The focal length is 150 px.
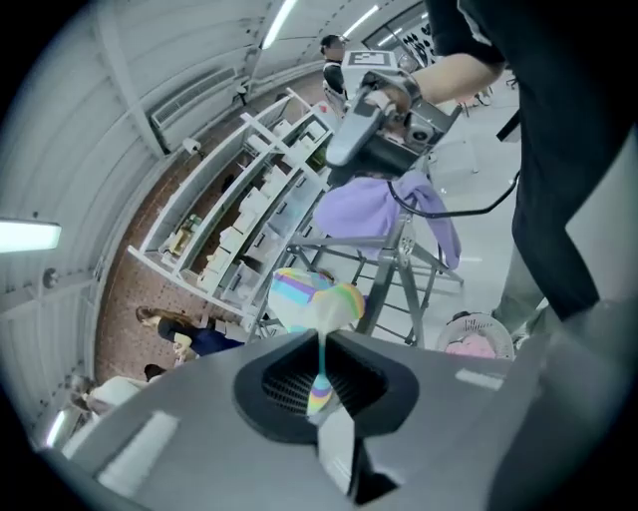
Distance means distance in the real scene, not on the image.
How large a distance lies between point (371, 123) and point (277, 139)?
81.56 inches

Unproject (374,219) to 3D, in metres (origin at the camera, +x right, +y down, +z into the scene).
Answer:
(0.149, -0.097, 0.381)

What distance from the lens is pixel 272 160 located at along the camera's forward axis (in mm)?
2142

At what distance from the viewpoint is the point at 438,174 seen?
1.250m

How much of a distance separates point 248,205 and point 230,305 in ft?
3.698

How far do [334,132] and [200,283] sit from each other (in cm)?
286.8

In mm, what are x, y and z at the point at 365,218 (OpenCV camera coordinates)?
(132, -105, 403)

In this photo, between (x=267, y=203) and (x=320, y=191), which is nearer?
(x=267, y=203)

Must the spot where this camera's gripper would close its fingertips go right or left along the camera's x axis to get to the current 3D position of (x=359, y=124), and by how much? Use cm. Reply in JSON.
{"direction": "right", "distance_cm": 3.4}

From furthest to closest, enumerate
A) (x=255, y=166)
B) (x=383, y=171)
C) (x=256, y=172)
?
(x=256, y=172)
(x=255, y=166)
(x=383, y=171)

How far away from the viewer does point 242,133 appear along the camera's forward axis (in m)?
1.436

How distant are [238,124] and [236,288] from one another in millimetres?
2569

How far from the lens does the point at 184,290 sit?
1.648 meters

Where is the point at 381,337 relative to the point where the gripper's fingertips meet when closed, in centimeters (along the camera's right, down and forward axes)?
(43.4, 52.7, 82.2)

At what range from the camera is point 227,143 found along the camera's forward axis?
1.321m

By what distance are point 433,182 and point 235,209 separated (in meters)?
2.489

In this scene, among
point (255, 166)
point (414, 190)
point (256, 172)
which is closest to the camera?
point (414, 190)

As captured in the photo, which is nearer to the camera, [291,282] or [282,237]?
[291,282]

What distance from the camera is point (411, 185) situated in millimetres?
238

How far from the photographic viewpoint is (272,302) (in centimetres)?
45.8

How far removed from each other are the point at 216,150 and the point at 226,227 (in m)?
1.009

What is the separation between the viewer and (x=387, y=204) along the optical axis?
0.314m

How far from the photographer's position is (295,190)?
5.730 ft

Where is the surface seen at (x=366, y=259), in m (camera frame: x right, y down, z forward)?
(0.249, 0.024, 0.755)

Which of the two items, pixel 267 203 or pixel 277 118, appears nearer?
pixel 267 203

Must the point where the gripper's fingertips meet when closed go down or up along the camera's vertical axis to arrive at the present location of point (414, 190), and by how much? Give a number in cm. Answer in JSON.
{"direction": "up", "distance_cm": 17.3}

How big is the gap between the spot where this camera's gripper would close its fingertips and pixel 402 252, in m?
0.170
